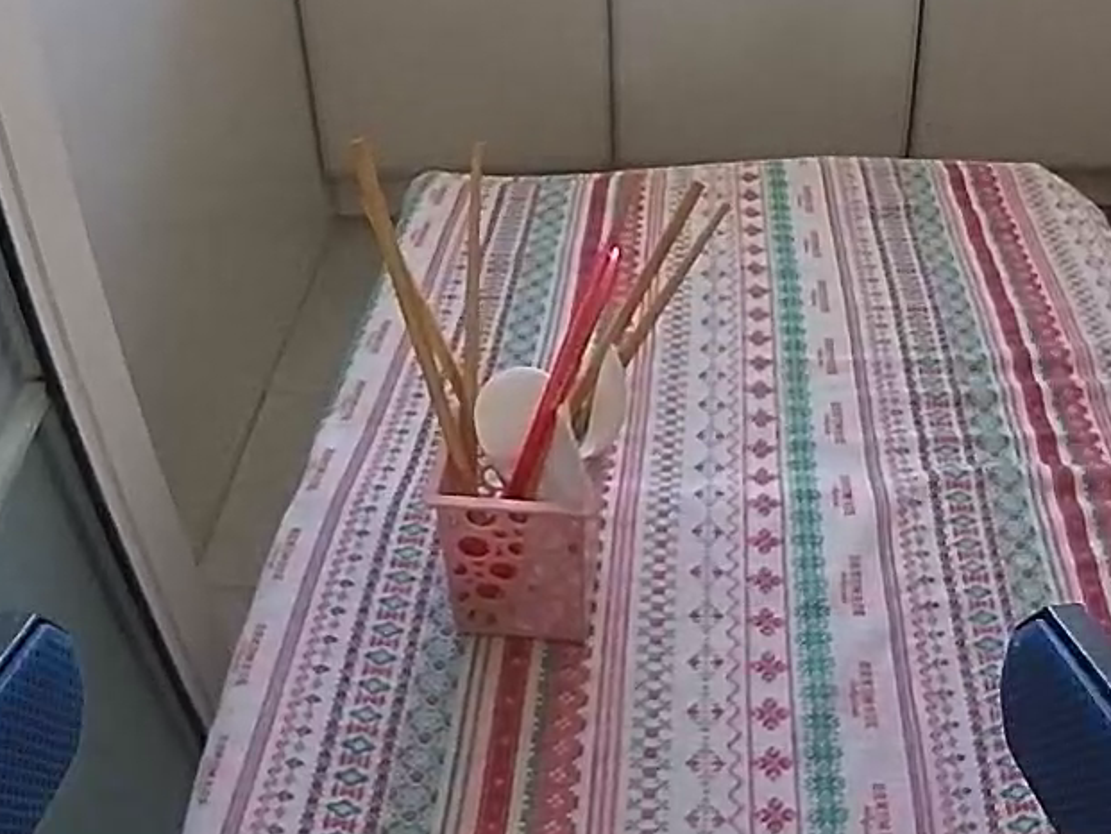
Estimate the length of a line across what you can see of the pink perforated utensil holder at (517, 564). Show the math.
True span ≈ 7.3 cm
Edge pixels: (441, 547), (592, 562)
Span in pixels = √((592 - 441)² + (562 - 547)²) = 152 px
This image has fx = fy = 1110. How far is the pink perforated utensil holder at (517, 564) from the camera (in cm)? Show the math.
Distance = focal length × true span / span in pixels = 1110 × 7.3 / 152 = 53.3 cm
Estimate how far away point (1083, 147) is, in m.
1.44
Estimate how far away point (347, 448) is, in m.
0.68
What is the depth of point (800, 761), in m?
0.48
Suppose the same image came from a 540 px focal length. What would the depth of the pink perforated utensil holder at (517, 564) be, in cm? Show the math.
Distance = focal length × true span / span in pixels = 540 × 7.3 / 152 = 25.9 cm
